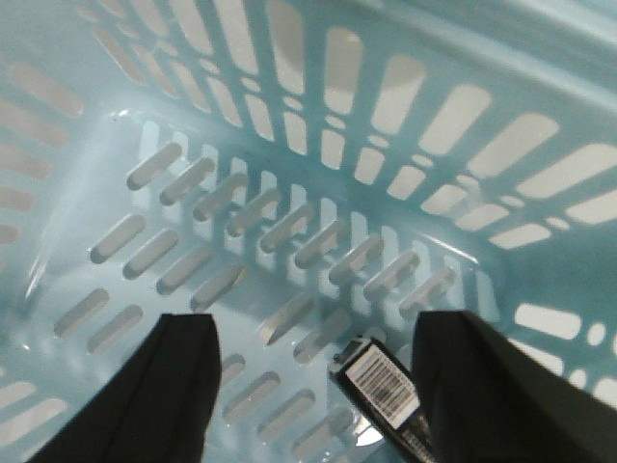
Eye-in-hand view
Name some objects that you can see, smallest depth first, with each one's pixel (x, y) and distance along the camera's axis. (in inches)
- black box with barcode: [375, 381], 10.1 in
- light blue plastic basket: [307, 177], 10.9 in

